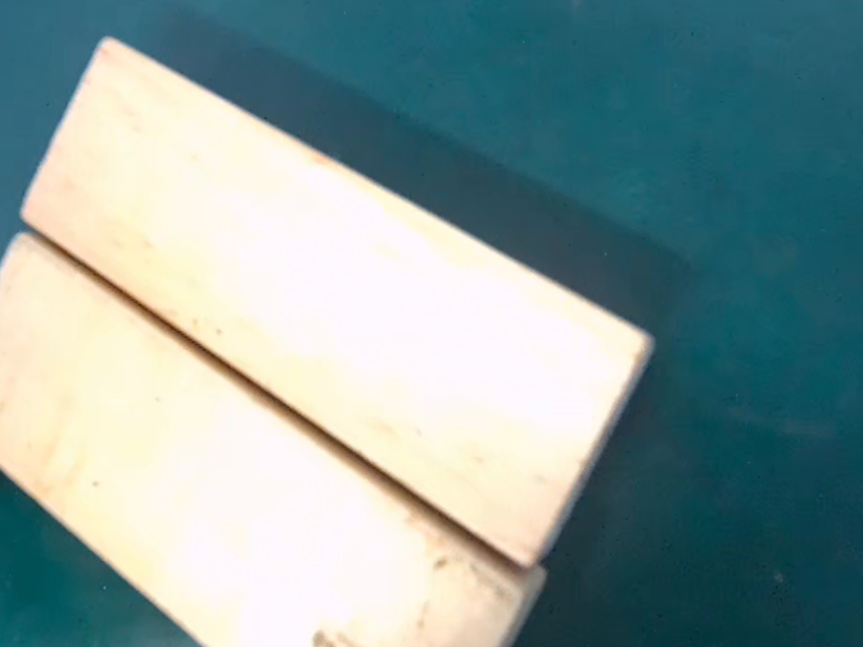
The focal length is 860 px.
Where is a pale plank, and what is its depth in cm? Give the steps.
Location: (337, 593)
Opposite edges: (160, 606), (289, 413)
Size in pixels = sqrt((289 - 160)^2 + (606 - 413)^2) = 232 px
Actual size ≈ 2.5 cm
Distance = focal length * actual size / size in pixels = 860 * 2.5 / 232 = 9.3 cm
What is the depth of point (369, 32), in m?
0.12
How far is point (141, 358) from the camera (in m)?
0.10
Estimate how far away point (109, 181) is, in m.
0.11
